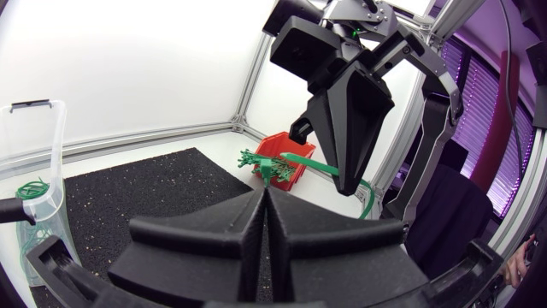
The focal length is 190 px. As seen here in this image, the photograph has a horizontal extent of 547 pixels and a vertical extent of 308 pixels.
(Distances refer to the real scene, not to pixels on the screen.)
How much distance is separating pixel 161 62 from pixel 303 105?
58.9 cm

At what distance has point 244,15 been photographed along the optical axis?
2.234 feet

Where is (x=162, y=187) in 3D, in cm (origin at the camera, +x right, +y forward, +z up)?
(-23.9, 39.6, -11.2)

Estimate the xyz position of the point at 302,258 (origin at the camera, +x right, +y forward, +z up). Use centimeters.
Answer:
(0.8, 3.5, -2.6)

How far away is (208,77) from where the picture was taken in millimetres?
701

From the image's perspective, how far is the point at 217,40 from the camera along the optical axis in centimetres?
64.4

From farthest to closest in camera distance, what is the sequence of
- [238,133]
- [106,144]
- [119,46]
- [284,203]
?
[238,133]
[106,144]
[119,46]
[284,203]

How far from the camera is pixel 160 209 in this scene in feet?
1.102

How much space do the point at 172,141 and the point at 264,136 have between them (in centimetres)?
42.5

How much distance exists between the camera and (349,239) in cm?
3.7

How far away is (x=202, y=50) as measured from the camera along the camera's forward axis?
61.5 centimetres

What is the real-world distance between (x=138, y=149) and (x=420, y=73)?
102.8 cm

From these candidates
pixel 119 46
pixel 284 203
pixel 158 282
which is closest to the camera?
pixel 158 282

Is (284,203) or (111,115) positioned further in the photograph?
(111,115)

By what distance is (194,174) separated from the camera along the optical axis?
49.1 centimetres

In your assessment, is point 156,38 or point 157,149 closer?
point 156,38

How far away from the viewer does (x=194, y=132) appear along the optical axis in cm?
72.1

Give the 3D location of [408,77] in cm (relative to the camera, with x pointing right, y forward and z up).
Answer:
(56.8, 59.2, 24.8)

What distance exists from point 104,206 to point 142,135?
299 mm

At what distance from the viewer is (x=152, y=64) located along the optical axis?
47.7 centimetres

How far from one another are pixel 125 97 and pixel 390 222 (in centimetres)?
61.6

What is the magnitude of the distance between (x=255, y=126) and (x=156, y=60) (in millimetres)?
575

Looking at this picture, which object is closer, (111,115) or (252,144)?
(111,115)
